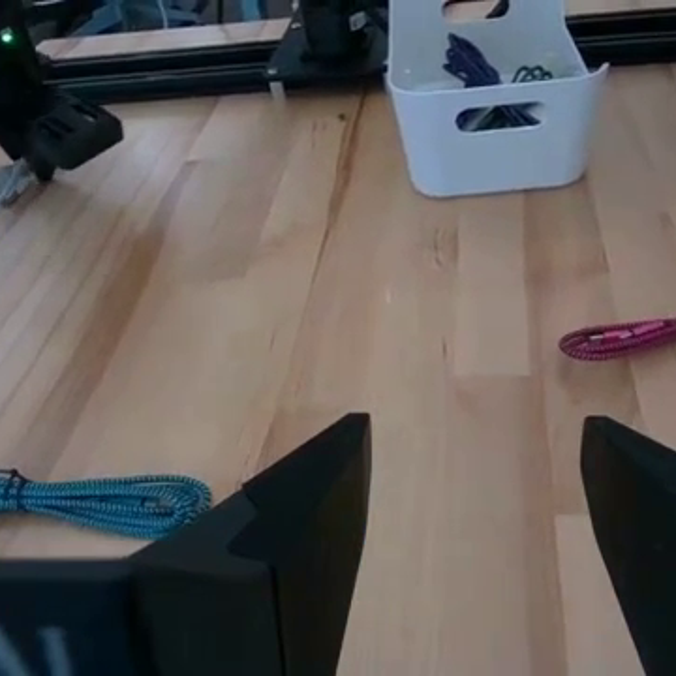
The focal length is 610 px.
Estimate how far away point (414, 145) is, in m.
0.41
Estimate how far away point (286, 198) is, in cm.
45.6
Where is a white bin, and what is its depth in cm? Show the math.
Location: (492, 151)
Edges: (391, 98), (596, 98)
Span in the image = 596 − 391 = 205 px
Physical span ≈ 13.1 cm
Distance = focal length × physical span / span in the image = 610 × 13.1 / 205 = 39.0 cm
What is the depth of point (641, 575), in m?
0.08
